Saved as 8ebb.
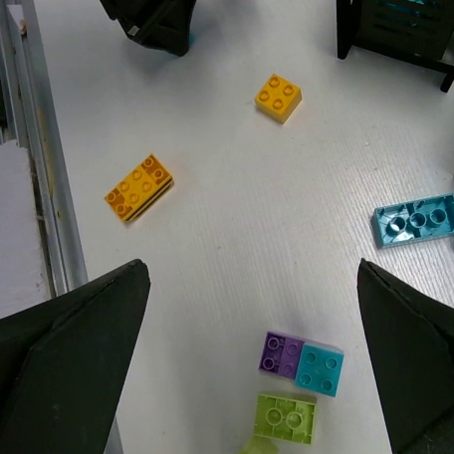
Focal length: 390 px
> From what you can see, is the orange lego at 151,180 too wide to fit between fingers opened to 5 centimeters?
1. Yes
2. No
2
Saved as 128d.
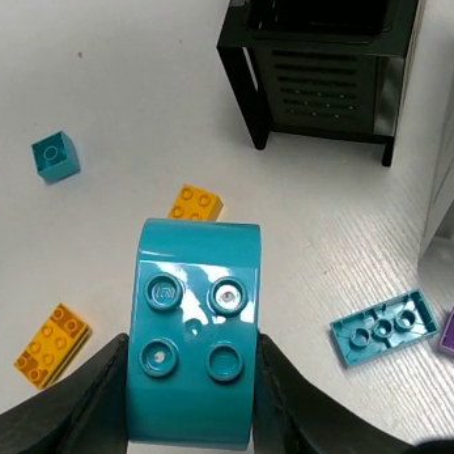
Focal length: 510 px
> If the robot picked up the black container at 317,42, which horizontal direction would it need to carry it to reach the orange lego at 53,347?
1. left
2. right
1
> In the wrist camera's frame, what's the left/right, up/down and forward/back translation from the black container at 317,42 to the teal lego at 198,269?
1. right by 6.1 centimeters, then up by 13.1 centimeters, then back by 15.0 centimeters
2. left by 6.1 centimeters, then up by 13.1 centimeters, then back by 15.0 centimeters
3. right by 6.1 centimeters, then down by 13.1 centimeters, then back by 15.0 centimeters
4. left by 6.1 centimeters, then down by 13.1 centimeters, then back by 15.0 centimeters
4
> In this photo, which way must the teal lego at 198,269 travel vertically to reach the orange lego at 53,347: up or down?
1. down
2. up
1
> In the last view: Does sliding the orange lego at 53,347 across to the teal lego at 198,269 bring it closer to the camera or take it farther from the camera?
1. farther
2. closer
2
